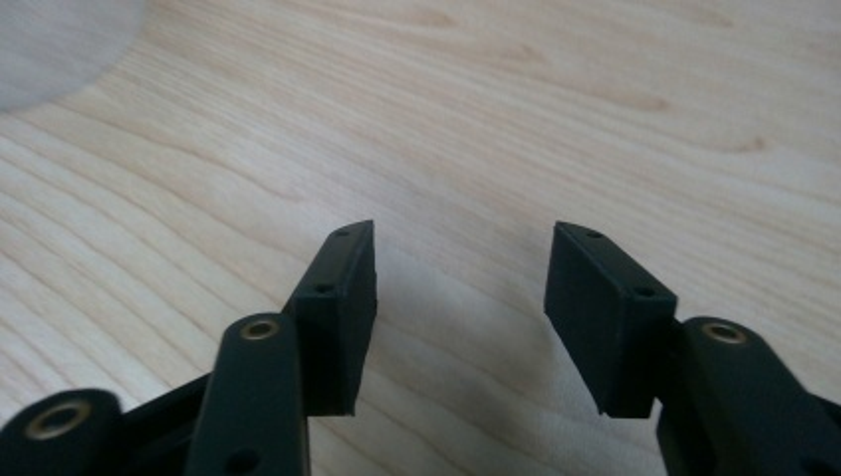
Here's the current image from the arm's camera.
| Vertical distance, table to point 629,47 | 0 mm |
